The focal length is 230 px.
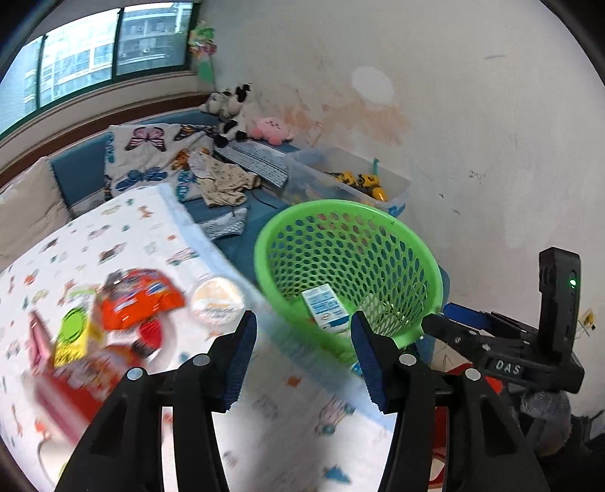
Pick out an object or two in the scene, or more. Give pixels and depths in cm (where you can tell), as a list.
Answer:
- yellow-green packet (72, 333)
- round white lid (217, 303): 23.2 cm
- orange snack wrapper (140, 303): 20.1 cm
- green mesh basket (352, 242)

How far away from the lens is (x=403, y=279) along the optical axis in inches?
14.90

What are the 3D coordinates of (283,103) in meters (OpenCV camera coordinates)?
(-0.096, -0.804, 1.017)

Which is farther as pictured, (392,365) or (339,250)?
(339,250)

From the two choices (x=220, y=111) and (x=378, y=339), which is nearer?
(x=378, y=339)

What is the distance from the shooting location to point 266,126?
40.00 inches

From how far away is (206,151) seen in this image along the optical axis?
3.425 ft

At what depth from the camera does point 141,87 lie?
41.79 inches

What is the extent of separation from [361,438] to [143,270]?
0.32 m

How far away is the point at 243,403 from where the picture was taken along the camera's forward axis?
0.19m

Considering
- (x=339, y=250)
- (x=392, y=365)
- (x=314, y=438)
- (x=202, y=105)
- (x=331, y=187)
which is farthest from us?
(x=202, y=105)

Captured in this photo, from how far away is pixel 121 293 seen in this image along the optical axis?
203mm

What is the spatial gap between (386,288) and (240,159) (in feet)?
3.18

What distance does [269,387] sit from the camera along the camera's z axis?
20.4cm

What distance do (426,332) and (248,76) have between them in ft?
4.87

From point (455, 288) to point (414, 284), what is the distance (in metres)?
0.71

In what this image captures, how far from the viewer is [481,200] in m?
0.64

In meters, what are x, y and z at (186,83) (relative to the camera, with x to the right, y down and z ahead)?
(-0.935, -1.423, 1.324)
